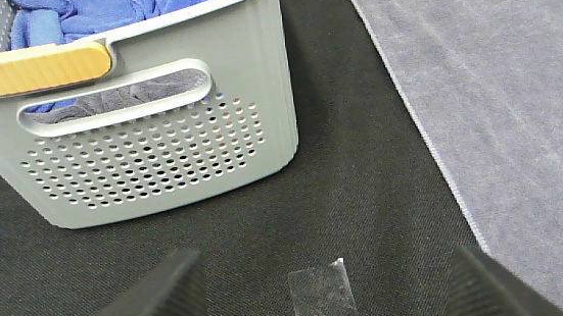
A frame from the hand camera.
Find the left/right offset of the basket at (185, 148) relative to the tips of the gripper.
Left: 10.2cm
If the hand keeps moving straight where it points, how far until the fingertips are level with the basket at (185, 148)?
About 25.8cm
